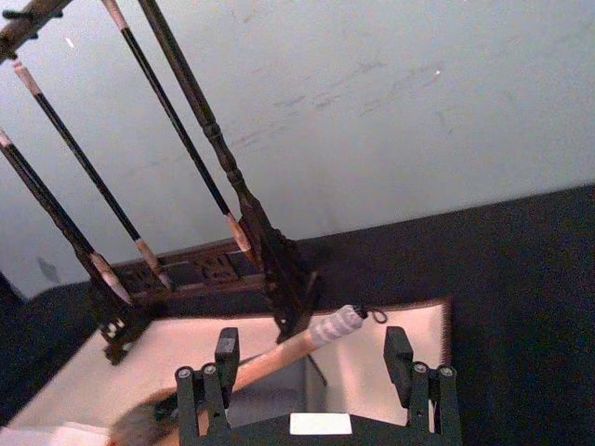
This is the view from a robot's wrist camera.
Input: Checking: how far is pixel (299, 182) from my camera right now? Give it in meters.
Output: 0.478m
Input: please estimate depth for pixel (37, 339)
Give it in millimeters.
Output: 618mm
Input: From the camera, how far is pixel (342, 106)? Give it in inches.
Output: 16.0in
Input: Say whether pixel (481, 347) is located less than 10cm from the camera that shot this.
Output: No
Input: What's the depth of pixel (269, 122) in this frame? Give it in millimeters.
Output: 446mm
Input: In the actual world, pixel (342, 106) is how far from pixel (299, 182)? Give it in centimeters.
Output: 11.5cm
